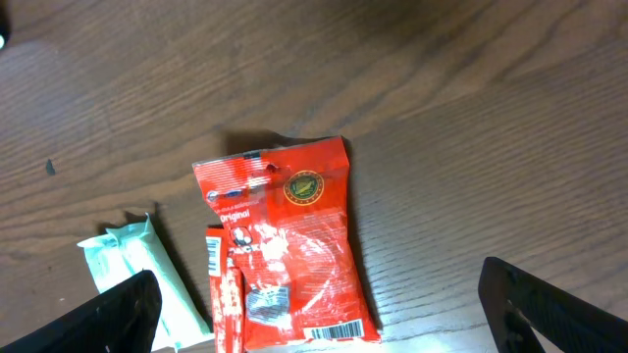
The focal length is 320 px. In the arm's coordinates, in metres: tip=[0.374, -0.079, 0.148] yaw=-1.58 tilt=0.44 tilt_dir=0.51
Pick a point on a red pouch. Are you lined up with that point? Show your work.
Red pouch: at (273, 189)
Going straight down, the gripper lands at: (358, 210)
Offset right in the picture ≈ -0.058 m
Offset up in the picture ≈ 0.017 m
Picture right, in the arm's axes = (cos(yaw), sin(yaw)) = (cos(-1.58), sin(-1.58)) = (-0.009, -1.000)
Picture up, in the arm's axes = (-sin(yaw), cos(yaw)) = (1.000, -0.009)
Move = offset right · picture right + offset up · picture up = -0.058 · (-0.009, -1.000) + 0.017 · (1.000, -0.009) = (0.018, 0.058) m
Target = tip + move = (0.374, -0.079) + (0.018, 0.058) = (0.392, -0.021) m
Distance to move = √(0.018² + 0.058²) = 0.061 m
Lined up (within 0.02 m)? 0.061 ≥ 0.02, so no
